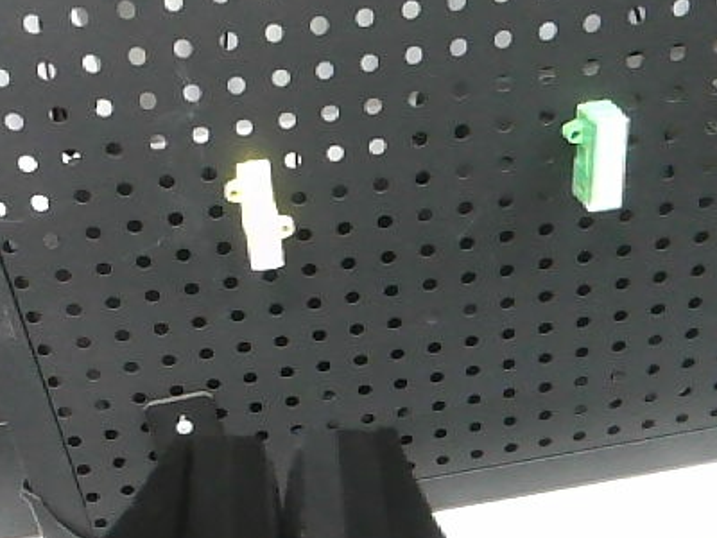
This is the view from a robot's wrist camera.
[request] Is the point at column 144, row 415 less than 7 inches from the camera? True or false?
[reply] false
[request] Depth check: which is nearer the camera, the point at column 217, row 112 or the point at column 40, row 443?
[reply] the point at column 217, row 112
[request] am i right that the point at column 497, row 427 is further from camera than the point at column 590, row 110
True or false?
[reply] true
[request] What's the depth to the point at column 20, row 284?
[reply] 13.2 inches
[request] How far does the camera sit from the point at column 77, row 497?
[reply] 15.1 inches
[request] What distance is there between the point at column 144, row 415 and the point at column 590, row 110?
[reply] 8.5 inches
